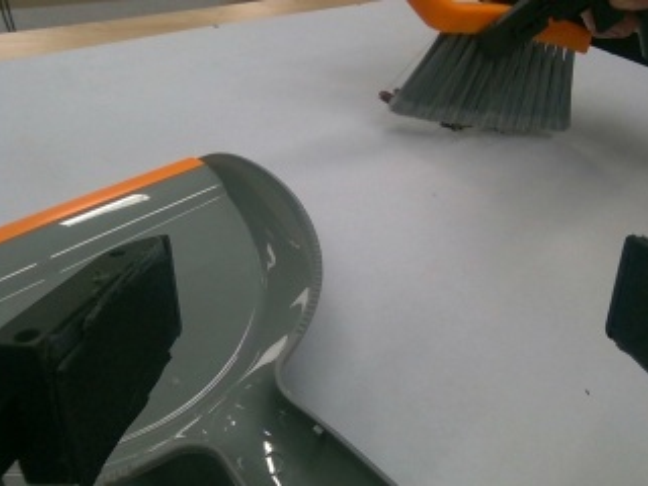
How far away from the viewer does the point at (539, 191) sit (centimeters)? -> Close to 28.1 centimeters.
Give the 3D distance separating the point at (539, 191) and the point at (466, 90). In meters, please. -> Estimated: 0.084 meters.
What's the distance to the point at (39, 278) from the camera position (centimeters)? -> About 18.6 centimeters from the camera.
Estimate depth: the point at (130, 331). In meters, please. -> It's roughly 0.073 meters from the lens.
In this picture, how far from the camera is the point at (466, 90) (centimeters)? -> Depth: 29.5 centimeters.
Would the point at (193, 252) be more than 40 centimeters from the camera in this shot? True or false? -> False.
